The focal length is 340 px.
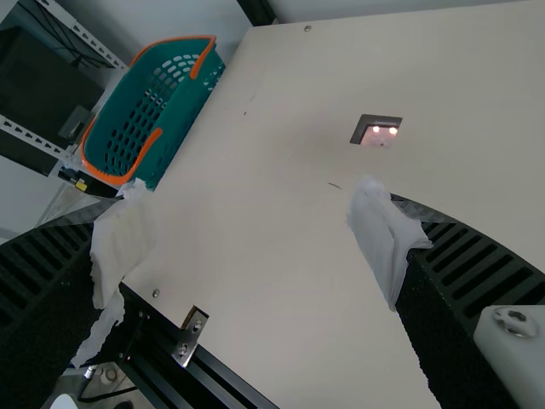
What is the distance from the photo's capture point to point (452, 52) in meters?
0.459

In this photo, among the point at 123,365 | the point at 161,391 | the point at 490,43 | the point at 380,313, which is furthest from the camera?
the point at 123,365

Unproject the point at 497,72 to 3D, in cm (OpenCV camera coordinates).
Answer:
(28.2, -16.5, 41.5)

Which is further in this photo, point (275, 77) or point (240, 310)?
point (275, 77)

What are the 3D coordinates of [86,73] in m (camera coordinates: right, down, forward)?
(-0.717, -0.501, 1.271)

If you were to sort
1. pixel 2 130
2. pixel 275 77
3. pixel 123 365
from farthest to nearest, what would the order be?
pixel 2 130 → pixel 275 77 → pixel 123 365

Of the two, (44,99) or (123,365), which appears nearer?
(123,365)

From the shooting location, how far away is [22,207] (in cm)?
194.5

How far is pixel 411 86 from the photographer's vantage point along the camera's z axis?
1.544 feet

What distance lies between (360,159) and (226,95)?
344mm

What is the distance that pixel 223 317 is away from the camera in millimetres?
475

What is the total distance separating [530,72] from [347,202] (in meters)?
0.265

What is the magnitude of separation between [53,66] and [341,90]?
3.323ft

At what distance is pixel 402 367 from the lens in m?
0.342

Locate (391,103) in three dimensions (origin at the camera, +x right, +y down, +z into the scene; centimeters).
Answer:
(16.9, -14.4, 47.6)

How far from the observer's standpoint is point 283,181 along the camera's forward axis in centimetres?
51.7

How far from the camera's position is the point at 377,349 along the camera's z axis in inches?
14.20

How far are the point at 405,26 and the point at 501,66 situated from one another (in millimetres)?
166

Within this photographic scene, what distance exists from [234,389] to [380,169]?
0.344 m

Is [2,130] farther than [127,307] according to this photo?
Yes

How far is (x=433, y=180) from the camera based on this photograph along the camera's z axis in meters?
0.403

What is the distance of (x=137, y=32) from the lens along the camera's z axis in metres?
1.121

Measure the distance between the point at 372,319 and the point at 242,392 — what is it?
18.9 cm
